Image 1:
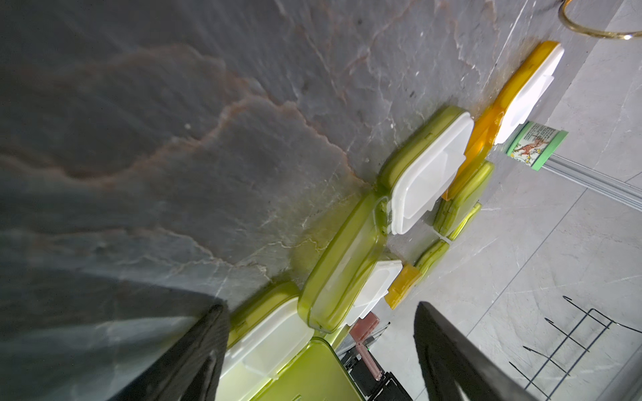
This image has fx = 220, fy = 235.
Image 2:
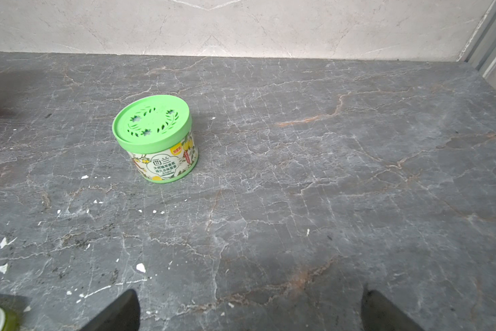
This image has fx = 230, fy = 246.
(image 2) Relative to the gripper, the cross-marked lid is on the left.
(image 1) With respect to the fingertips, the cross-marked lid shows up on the right side of the frame.
